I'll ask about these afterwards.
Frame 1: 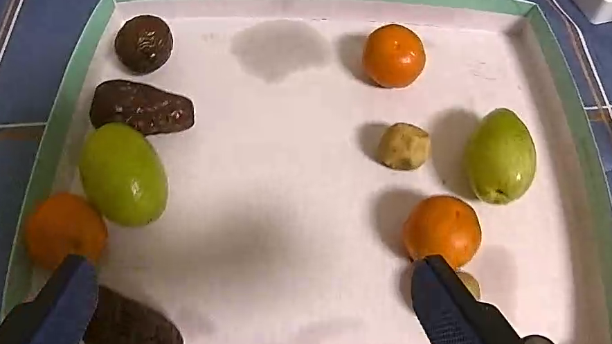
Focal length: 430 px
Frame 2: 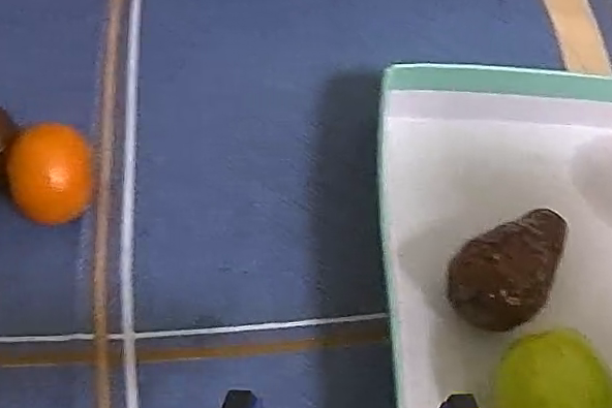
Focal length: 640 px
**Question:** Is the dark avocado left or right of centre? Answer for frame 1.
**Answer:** left

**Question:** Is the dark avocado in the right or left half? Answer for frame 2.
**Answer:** right

